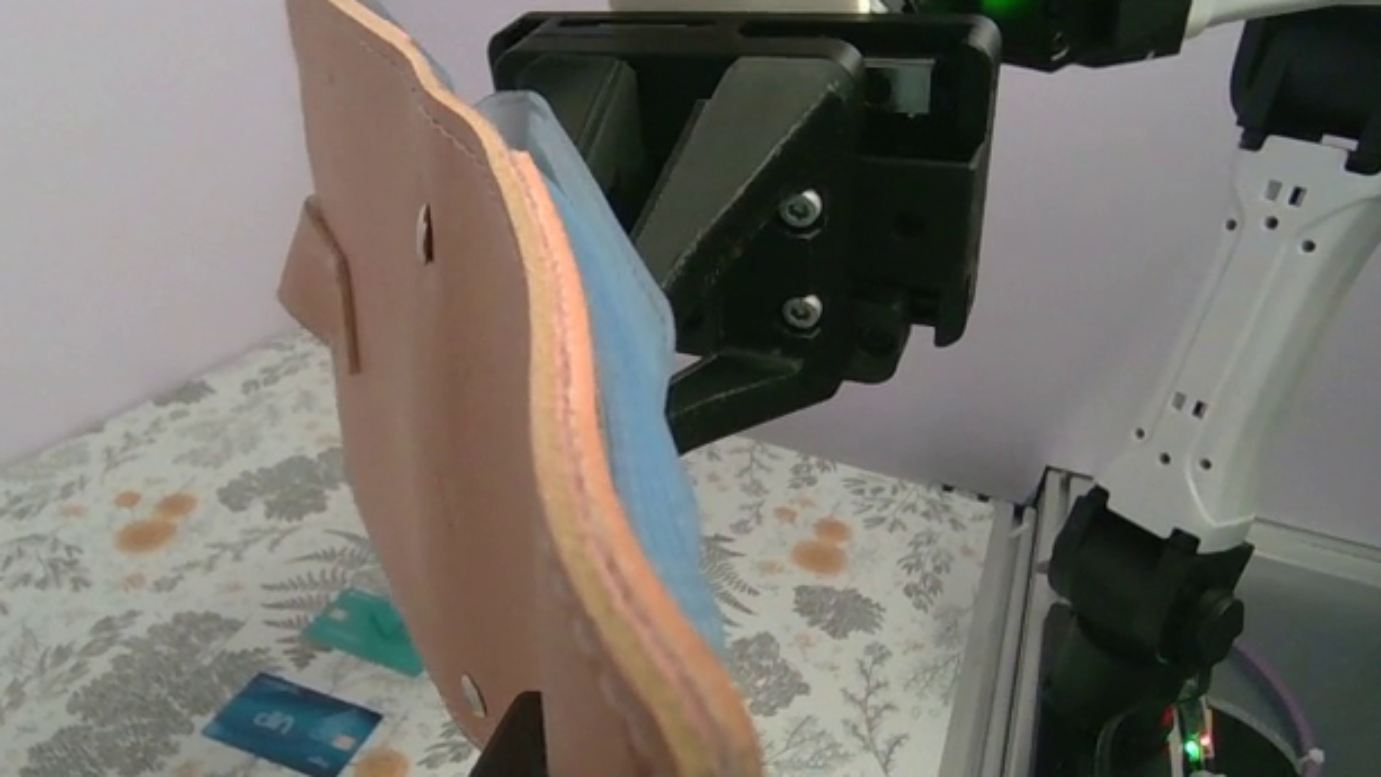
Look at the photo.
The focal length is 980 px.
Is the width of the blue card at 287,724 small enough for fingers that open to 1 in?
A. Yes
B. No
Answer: B. No
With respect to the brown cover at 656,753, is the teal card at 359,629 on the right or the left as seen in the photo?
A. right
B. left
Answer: B. left
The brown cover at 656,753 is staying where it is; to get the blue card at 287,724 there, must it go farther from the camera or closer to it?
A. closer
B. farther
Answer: A. closer
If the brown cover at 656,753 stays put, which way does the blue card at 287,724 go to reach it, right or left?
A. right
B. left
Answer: A. right
